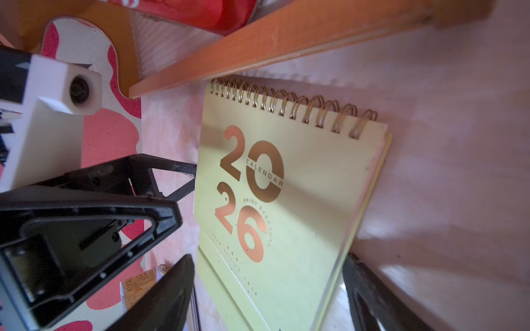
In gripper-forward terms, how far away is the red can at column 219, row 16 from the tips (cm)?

8.2 cm

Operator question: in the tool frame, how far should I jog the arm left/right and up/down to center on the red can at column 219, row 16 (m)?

left 0.031 m / up 0.112 m

